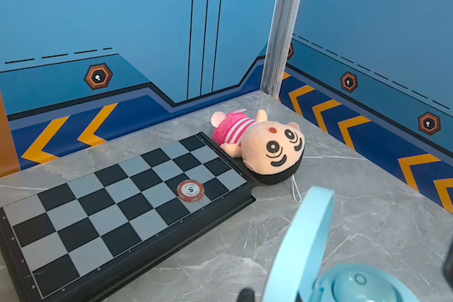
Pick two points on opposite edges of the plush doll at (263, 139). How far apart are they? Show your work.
Physical span ≈ 16.4 cm
Edges: (231, 112), (297, 168)
Span in the image = √((297 - 231)² + (168 - 112)²) = 87 px
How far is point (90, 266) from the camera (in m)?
0.358
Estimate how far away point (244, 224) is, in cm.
49.5
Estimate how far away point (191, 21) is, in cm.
64.0
